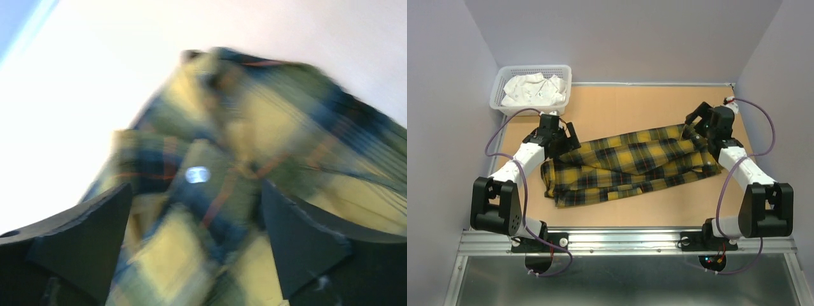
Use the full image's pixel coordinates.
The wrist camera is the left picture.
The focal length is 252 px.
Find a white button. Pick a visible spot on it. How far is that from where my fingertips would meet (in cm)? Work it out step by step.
Where the fingertips would meet: at (196, 187), depth ≈ 14.9 cm
White button: at (196, 174), depth ≈ 18.9 cm
Forward = object depth − fingertip depth = 18.9 − 14.9 = 4.0 cm
Right of the fingertips ≈ -0.1 cm
Down from the fingertips ≈ -0.5 cm
Total distance = √(forward² + right² + down²) = √(4.0² + (-0.1)² + (-0.5)²) = 4.0 cm
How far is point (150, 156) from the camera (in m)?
0.223
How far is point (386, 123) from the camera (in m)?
0.179
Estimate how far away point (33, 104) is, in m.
0.370
